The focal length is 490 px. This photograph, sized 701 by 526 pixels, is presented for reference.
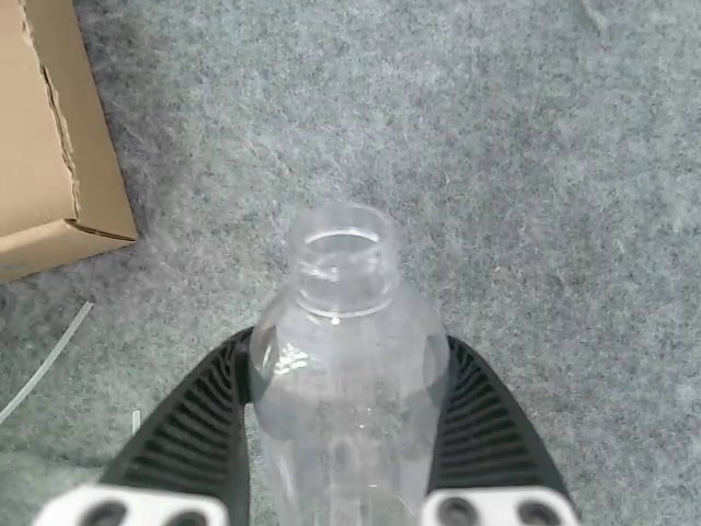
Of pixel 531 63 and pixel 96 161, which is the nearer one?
pixel 96 161

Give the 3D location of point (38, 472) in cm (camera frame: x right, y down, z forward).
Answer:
(-13.8, 8.9, 21.0)

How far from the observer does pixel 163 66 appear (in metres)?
0.220

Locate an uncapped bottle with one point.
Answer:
(341,263)

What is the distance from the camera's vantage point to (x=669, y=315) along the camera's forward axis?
0.216 m

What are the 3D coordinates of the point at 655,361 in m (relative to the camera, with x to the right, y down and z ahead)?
(0.128, 0.042, 0.215)

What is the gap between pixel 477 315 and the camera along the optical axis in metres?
0.216

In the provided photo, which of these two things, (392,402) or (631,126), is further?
(631,126)

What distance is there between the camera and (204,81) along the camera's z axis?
0.220 metres

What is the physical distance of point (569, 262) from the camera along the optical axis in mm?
217

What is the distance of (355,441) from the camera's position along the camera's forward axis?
12.2 centimetres

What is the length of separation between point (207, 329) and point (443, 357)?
0.426 feet

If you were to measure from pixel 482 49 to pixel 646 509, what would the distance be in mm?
213

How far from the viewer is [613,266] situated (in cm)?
21.7

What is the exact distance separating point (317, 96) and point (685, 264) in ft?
0.583

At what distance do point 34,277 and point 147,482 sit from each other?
0.179m

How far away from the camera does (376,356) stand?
118mm
